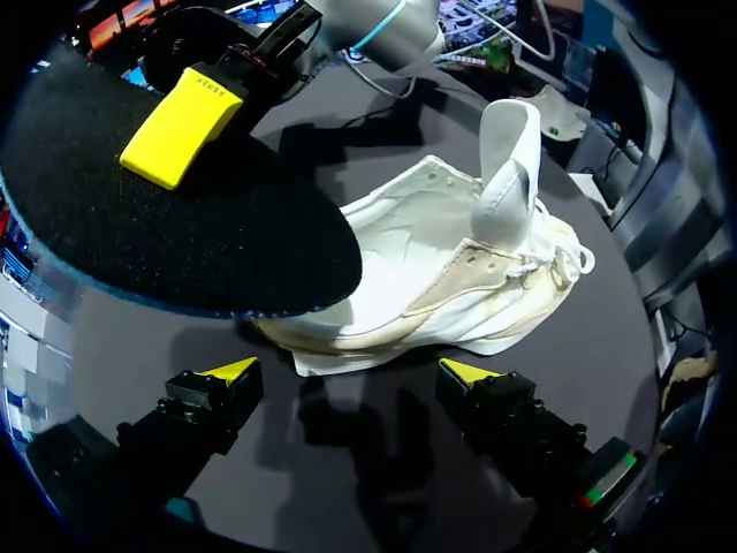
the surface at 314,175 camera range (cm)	30
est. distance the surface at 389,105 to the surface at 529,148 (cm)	44
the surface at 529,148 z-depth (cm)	6
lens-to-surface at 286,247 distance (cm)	7
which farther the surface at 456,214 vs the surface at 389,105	surface at 389,105
